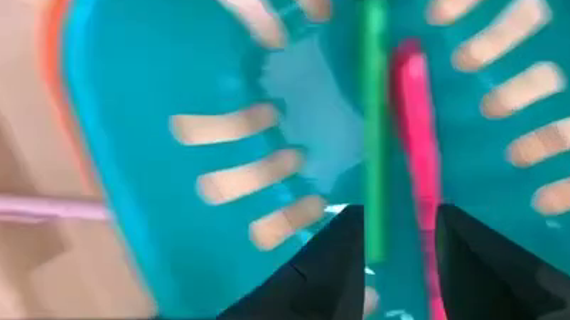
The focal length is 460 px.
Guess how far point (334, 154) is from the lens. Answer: approximately 234mm
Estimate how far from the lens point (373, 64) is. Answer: approximately 213mm
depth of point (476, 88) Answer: approximately 210mm
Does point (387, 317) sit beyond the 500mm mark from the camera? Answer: no
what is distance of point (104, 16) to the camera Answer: approximately 160mm
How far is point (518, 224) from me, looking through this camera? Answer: approximately 209mm
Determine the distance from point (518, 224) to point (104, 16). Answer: approximately 194mm
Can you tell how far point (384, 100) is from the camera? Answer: approximately 218mm
